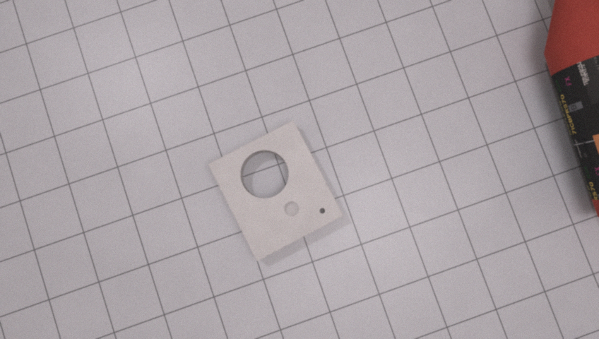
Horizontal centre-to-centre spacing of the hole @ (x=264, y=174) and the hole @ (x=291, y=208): 1.4 in
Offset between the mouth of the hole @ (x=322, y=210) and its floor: 0.3 in
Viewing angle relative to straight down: 5°
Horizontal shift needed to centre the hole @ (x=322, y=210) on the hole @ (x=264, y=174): 2.2 in
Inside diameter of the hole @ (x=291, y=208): 0.5 in
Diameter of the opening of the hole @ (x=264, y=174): 1.6 in
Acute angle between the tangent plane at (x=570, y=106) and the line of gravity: 0°
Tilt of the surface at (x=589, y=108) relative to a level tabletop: 64°
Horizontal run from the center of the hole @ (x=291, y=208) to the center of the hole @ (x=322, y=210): 1.0 in
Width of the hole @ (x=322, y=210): 0.2 in
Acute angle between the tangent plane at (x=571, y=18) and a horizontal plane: 58°
